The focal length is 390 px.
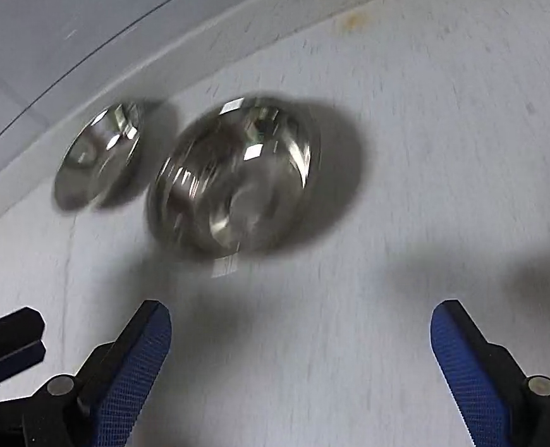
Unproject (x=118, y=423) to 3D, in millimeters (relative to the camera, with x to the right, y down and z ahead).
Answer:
(-37, 47, 76)

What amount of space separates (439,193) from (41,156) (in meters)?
0.449

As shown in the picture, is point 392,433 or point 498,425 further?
point 392,433

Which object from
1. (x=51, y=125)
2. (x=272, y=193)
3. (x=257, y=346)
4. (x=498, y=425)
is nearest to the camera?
(x=498, y=425)

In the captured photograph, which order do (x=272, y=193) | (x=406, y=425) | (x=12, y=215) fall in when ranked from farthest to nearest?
(x=12, y=215)
(x=272, y=193)
(x=406, y=425)

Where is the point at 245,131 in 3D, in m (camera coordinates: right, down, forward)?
(-0.021, -0.065, 0.268)

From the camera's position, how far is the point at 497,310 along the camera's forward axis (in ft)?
0.580

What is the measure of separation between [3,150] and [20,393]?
11.86 inches

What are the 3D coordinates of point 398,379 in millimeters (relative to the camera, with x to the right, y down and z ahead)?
(64, 83, 186)

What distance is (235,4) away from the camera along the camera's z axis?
318mm

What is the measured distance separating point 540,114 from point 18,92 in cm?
49.2

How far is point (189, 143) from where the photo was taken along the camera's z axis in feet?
0.918

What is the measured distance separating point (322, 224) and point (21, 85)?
1.175 ft

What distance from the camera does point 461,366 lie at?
8.5 cm

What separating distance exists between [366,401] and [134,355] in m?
0.145

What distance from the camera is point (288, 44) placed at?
329mm

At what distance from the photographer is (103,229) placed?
33.7 cm

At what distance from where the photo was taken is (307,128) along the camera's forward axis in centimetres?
23.9

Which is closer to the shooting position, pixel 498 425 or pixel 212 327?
pixel 498 425

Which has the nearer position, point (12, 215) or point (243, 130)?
point (243, 130)

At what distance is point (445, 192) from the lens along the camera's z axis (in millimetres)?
215

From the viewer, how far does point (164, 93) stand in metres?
0.374

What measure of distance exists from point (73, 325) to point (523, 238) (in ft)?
1.155
